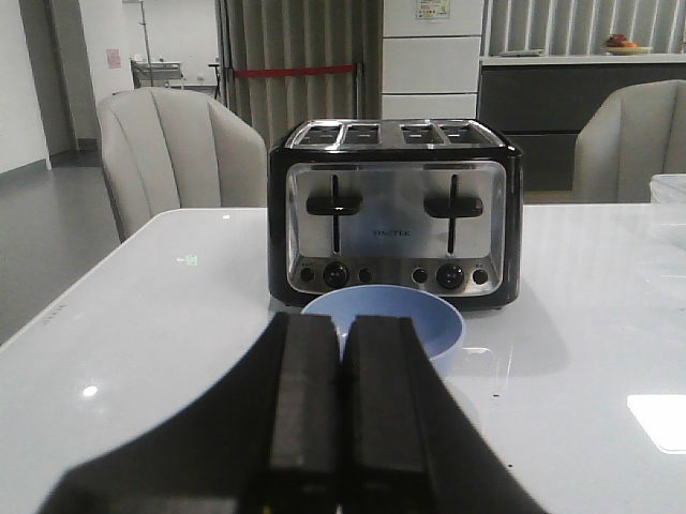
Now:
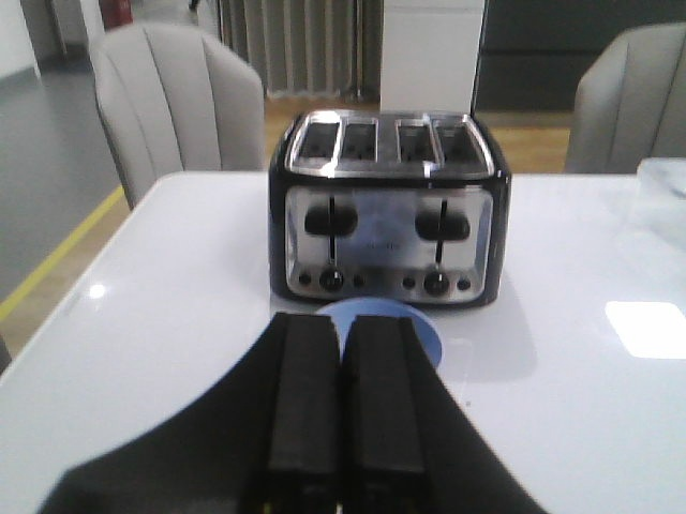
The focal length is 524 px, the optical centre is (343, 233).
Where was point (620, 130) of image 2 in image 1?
[622, 185]
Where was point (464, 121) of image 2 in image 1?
[468, 124]
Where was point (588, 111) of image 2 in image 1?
[589, 168]
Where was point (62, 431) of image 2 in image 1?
[23, 425]
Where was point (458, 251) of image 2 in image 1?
[471, 236]
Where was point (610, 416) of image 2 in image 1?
[661, 402]
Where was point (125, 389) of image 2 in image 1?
[101, 385]
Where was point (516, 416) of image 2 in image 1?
[551, 404]
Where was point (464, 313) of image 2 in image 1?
[482, 314]
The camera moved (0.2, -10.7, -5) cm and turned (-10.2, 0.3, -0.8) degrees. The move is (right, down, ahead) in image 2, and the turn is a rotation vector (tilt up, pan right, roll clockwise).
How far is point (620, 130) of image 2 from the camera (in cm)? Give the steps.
Match in image 1: (622, 185)
Lens distortion: small
With the camera's turn undone = (622, 185) rotated by (10.2, -0.3, 0.8) degrees = (629, 93)
Disparity in y = 93 − 130 = -37 px
Pixels from centre = 93 − 233 = -140 px
Depth = (focal length × move down − pixels from centre × move ahead) / disparity = (524 × (-10.7) − (-140) × (-5)) / (-37) = (-5606.8 − 700) / (-37) = -6306.8 / (-37) = 170.5 cm
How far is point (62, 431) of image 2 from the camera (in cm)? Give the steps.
Match in image 1: (23, 425)
Lens distortion: small
With the camera's turn undone = (23, 425) rotated by (10.2, -0.3, 0.8) degrees = (32, 321)
Disparity in y = 321 − 431 = -110 px
Pixels from centre = 321 − 233 = 88 px
Depth = (focal length × move down − pixels from centre × move ahead) / disparity = (524 × (-10.7) − 88 × (-5)) / (-110) = (-5606.8 − (-440)) / (-110) = -5166.8 / (-110) = 47.0 cm
